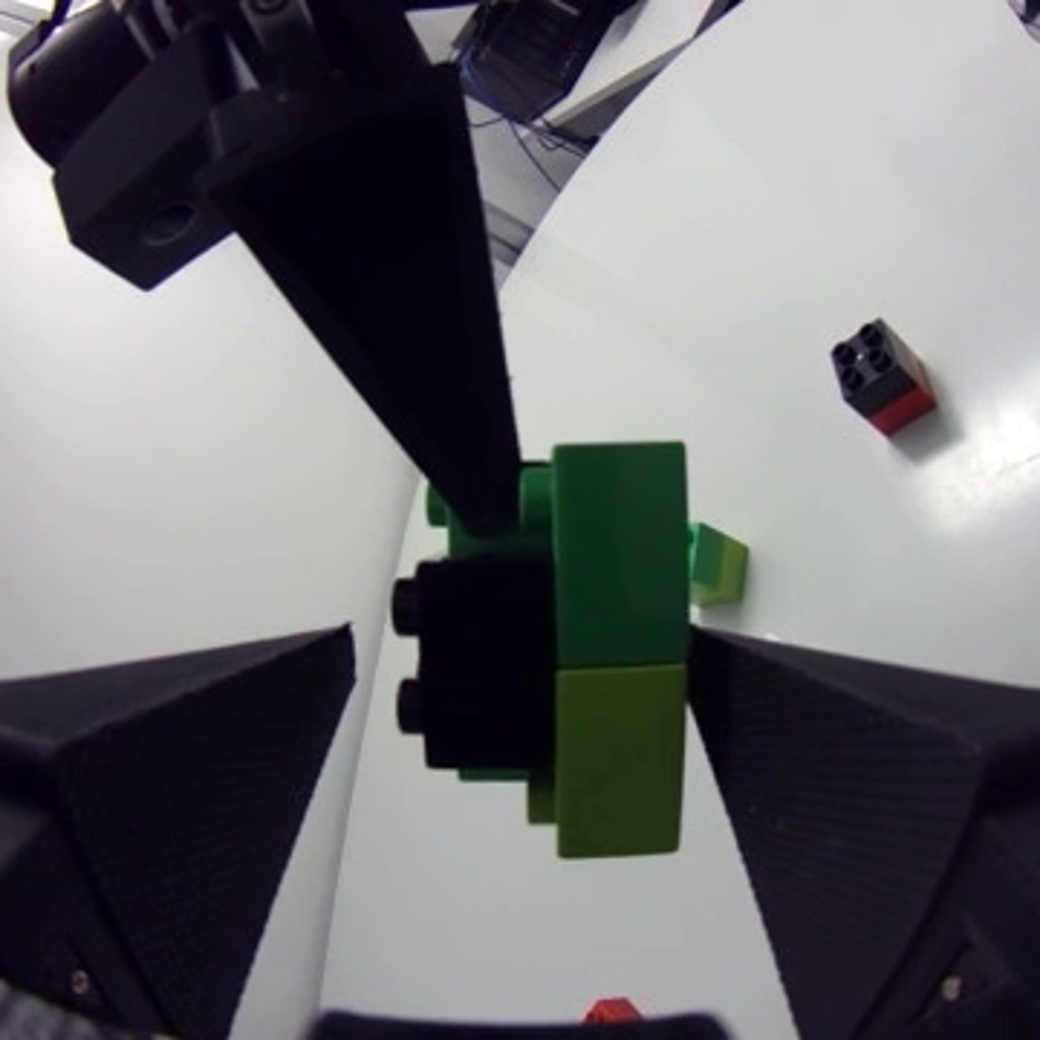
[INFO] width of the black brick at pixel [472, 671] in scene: 1.9 centimetres
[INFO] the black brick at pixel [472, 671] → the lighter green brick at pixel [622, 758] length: 2.5 centimetres
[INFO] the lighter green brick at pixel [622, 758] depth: 8.7 centimetres
